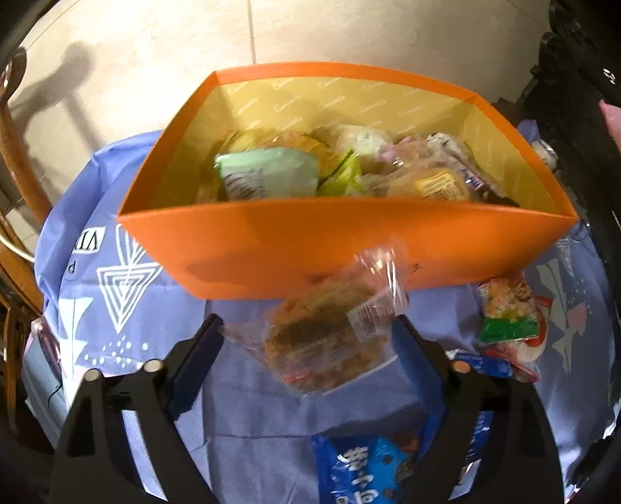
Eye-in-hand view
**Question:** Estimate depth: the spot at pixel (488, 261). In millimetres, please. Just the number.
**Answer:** 147

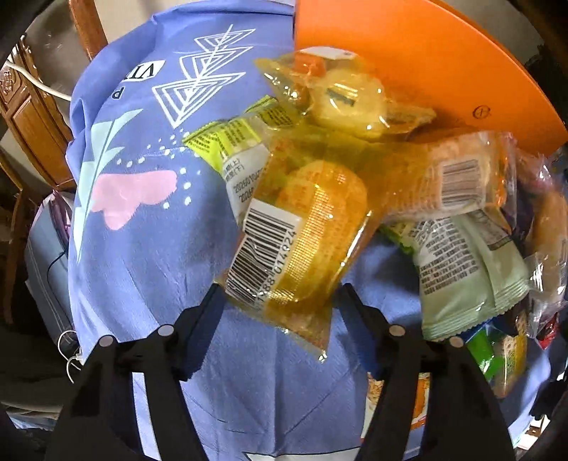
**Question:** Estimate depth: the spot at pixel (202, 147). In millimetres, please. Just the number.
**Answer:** 128

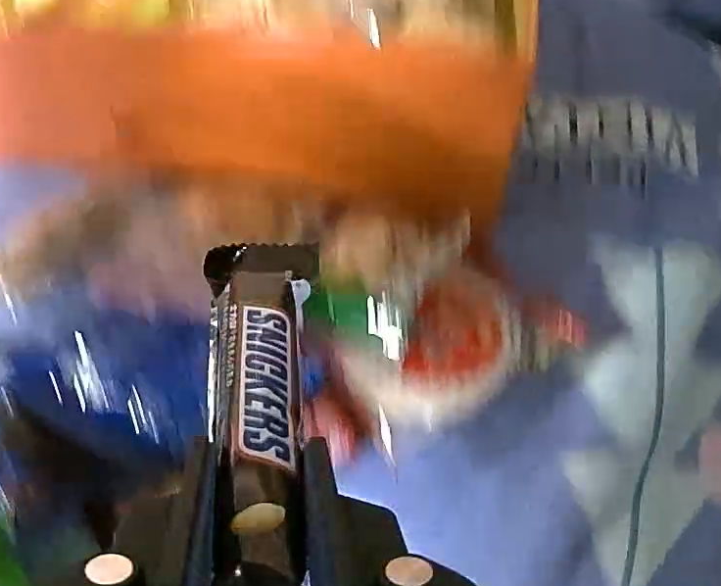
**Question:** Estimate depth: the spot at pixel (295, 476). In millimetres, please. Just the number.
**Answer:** 104

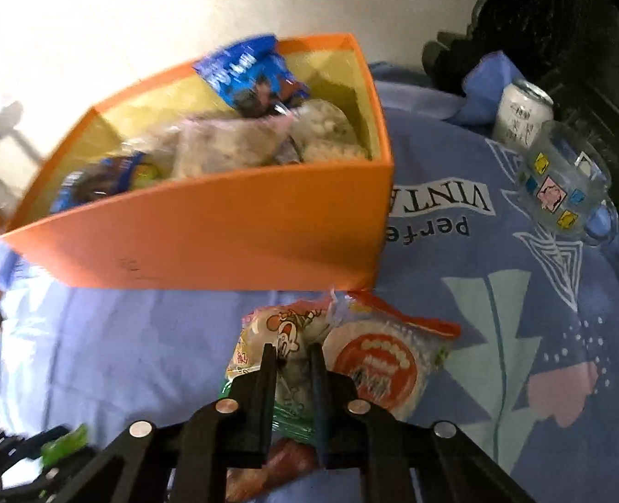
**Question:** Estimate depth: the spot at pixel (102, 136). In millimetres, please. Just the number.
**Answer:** 281

